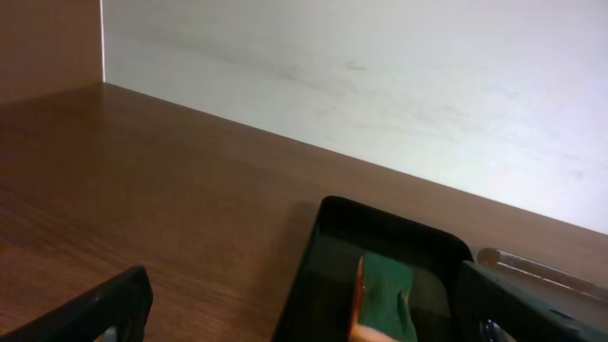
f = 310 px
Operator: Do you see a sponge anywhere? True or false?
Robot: true
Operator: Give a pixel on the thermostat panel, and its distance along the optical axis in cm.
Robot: no thermostat panel visible
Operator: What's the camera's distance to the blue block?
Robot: no blue block in this image
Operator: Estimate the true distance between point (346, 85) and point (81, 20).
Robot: 54.4 centimetres
